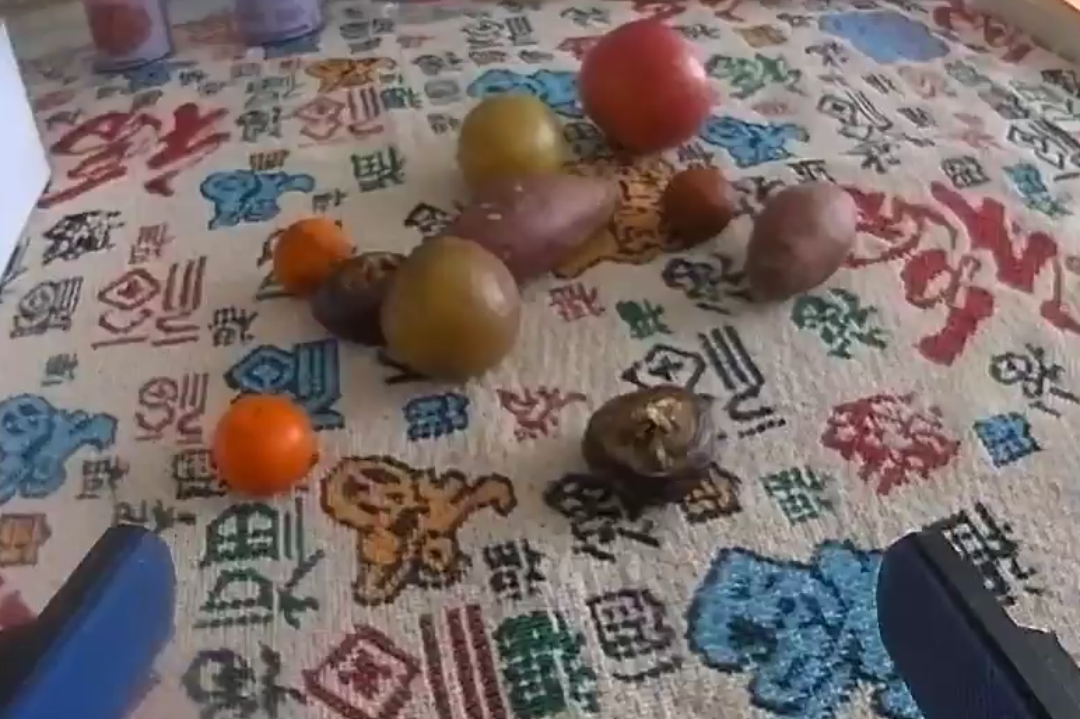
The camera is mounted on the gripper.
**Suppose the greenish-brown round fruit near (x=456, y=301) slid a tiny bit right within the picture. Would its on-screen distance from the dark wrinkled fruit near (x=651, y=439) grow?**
No

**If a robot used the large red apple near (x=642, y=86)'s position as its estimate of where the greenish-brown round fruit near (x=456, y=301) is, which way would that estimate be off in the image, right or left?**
Right

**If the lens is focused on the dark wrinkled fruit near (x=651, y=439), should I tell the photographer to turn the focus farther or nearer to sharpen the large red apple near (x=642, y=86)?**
Farther

